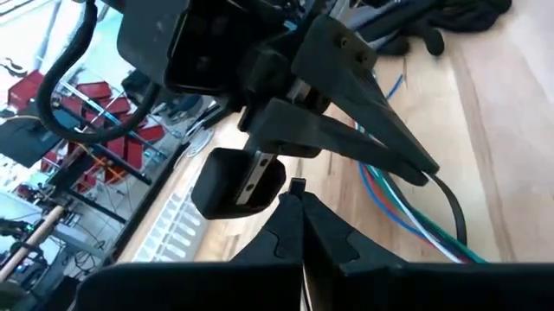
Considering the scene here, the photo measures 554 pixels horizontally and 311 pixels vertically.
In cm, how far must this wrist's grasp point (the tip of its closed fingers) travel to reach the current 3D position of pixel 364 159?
3.8

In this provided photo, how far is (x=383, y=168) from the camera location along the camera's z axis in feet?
0.40

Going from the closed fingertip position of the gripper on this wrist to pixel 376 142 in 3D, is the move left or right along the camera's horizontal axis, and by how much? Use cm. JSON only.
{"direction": "right", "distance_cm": 3.3}

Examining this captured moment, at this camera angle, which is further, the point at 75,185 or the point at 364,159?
the point at 75,185

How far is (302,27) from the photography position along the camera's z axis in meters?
0.14

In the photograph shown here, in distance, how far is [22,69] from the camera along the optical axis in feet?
10.57

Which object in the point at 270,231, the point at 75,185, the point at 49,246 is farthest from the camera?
the point at 75,185

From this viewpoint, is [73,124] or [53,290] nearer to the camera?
[53,290]

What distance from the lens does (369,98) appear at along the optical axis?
12.4 cm

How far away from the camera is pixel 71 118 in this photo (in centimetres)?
263.7

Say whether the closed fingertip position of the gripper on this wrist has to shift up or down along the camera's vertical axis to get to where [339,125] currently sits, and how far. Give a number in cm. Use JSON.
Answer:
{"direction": "up", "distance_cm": 3.5}

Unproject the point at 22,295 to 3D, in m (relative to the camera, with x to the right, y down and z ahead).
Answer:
(-1.932, 1.038, 2.089)

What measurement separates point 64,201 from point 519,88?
11.321 ft

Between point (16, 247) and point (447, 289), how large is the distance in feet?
8.82

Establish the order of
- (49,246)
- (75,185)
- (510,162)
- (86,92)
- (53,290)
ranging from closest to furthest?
(510,162) < (53,290) < (49,246) < (75,185) < (86,92)

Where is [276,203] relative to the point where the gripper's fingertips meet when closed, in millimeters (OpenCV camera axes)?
(-13, 29, 184)

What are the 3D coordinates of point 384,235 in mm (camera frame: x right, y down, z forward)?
(71, 52, 189)

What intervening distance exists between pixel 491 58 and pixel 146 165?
4527mm

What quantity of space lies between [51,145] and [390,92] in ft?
10.08

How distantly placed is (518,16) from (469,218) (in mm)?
195

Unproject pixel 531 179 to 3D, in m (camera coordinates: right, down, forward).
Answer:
(0.138, 0.012, 0.151)

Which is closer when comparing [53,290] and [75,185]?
[53,290]

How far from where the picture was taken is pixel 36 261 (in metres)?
2.17

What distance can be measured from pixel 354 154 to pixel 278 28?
0.08m

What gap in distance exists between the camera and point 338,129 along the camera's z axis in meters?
0.13

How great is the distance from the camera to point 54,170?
263.7 centimetres

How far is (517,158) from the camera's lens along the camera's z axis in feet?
0.54
